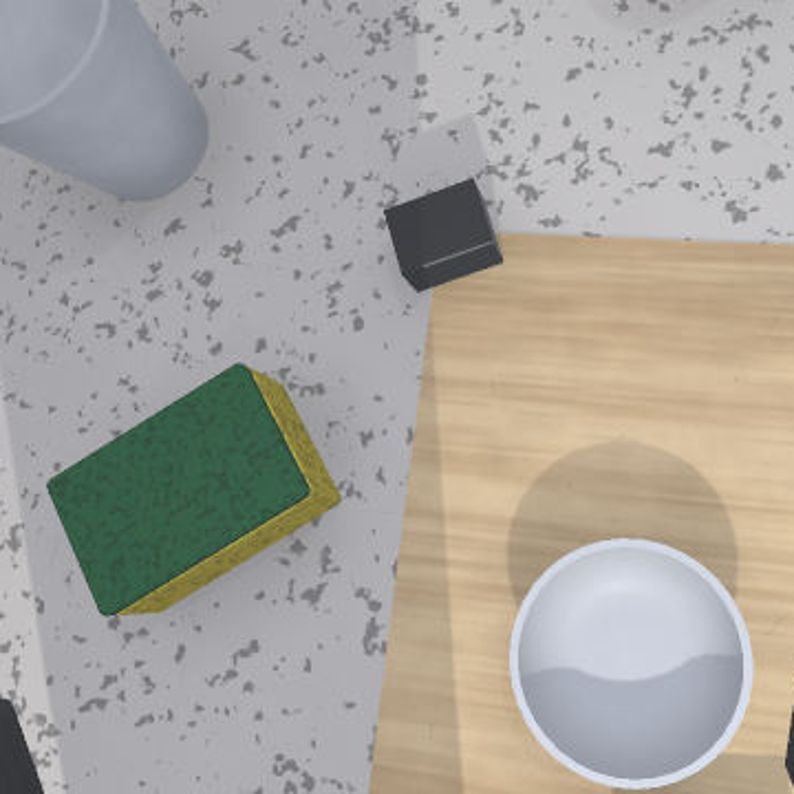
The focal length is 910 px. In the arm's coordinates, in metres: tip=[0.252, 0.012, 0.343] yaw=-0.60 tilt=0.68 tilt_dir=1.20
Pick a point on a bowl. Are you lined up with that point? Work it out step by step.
Bowl: pixel (631, 662)
Spot straight below the gripper: (593, 625)
Gap right in the image ~ 0.013 m
Gap up in the image ~ -0.013 m
Image right, in the arm's axes = (cos(yaw), sin(yaw)) = (cos(-0.60), sin(-0.60)) = (0.825, -0.565)
Image up, in the arm's axes = (-sin(yaw), cos(yaw)) = (0.565, 0.825)
Move = gap right * image right + gap up * image up = 0.013 * (0.825, -0.565) + (-0.013) * (0.565, 0.825) = (0.003, -0.018) m
New position = tip + move = (0.252, 0.012) + (0.003, -0.018) = (0.255, -0.006) m
Distance to move = sqrt(0.003**2 + (-0.018)**2) = 0.018 m
Lined up (within 0.02 m)? 0.018 < 0.02, so yes
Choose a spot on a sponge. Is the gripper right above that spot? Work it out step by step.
Sponge: pixel (190, 492)
Spot straight below the gripper: (593, 625)
Gap right in the image ~ -0.145 m
Gap up in the image ~ 0.056 m
Image right, in the arm's axes = (cos(yaw), sin(yaw)) = (cos(-0.60), sin(-0.60)) = (0.825, -0.565)
Image up, in the arm's axes = (-sin(yaw), cos(yaw)) = (0.565, 0.825)
Move = gap right * image right + gap up * image up = -0.145 * (0.825, -0.565) + 0.056 * (0.565, 0.825) = (-0.088, 0.128) m
New position = tip + move = (0.252, 0.012) + (-0.088, 0.128) = (0.164, 0.140) m
Distance to move = sqrt((-0.088)**2 + 0.128**2) = 0.155 m
Lined up (within 0.02 m)? 0.155 >= 0.02, so no
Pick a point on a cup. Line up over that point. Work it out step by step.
Cup: pixel (82, 124)
Spot straight below the gripper: (593, 625)
Gap right in the image ~ -0.171 m
Gap up in the image ~ 0.192 m
Image right, in the arm's axes = (cos(yaw), sin(yaw)) = (cos(-0.60), sin(-0.60)) = (0.825, -0.565)
Image up, in the arm's axes = (-sin(yaw), cos(yaw)) = (0.565, 0.825)
Move = gap right * image right + gap up * image up = -0.171 * (0.825, -0.565) + 0.192 * (0.565, 0.825) = (-0.033, 0.255) m
New position = tip + move = (0.252, 0.012) + (-0.033, 0.255) = (0.219, 0.267) m
Distance to move = sqrt((-0.033)**2 + 0.255**2) = 0.257 m
Already lined up (within 0.02 m)? 0.257 >= 0.02, so no
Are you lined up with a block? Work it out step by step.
Block: pixel (442, 237)
Spot straight below the gripper: (593, 625)
Gap right in the image ~ -0.048 m
Gap up in the image ~ 0.152 m
Image right, in the arm's axes = (cos(yaw), sin(yaw)) = (cos(-0.60), sin(-0.60)) = (0.825, -0.565)
Image up, in the arm's axes = (-sin(yaw), cos(yaw)) = (0.565, 0.825)
Move = gap right * image right + gap up * image up = -0.048 * (0.825, -0.565) + 0.152 * (0.565, 0.825) = (0.046, 0.153) m
New position = tip + move = (0.252, 0.012) + (0.046, 0.153) = (0.298, 0.165) m
Distance to move = sqrt(0.046**2 + 0.153**2) = 0.160 m
Lined up (within 0.02 m)? 0.160 >= 0.02, so no
